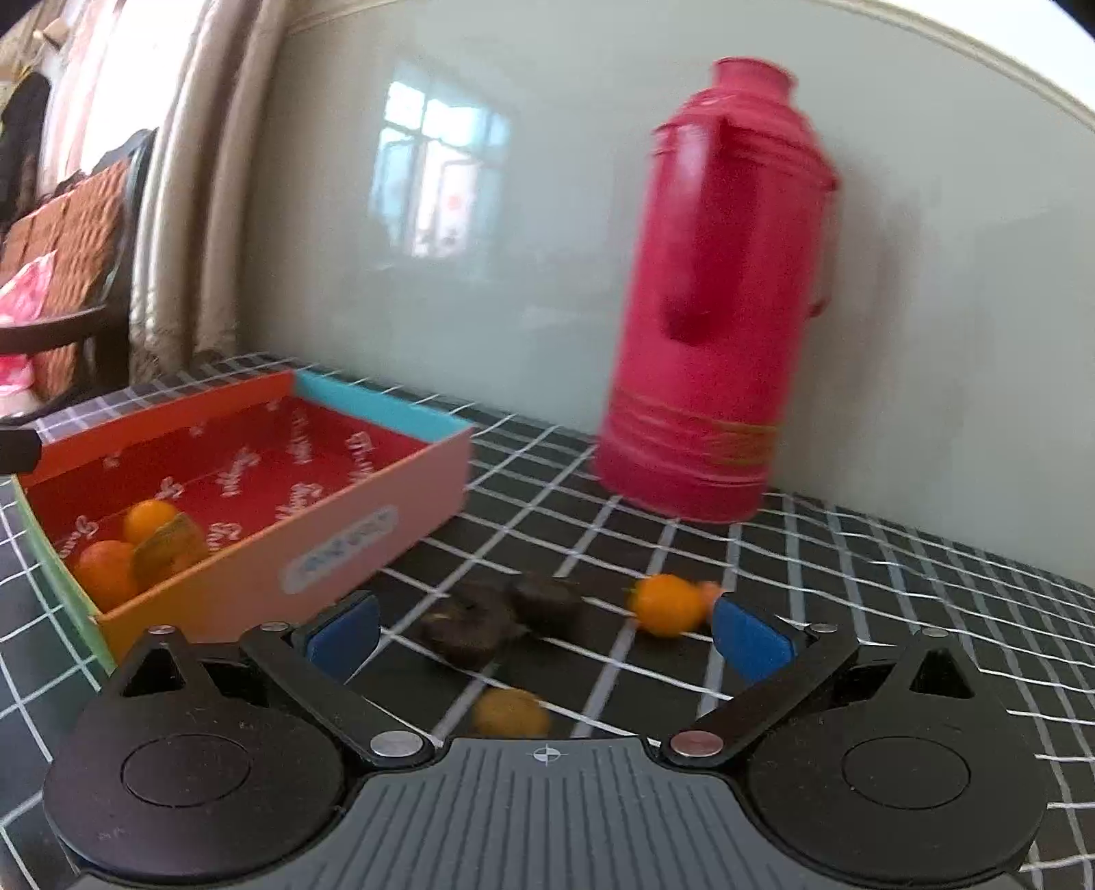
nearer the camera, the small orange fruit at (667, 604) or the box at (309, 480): the small orange fruit
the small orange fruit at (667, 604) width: 3cm
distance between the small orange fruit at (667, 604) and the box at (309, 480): 24cm
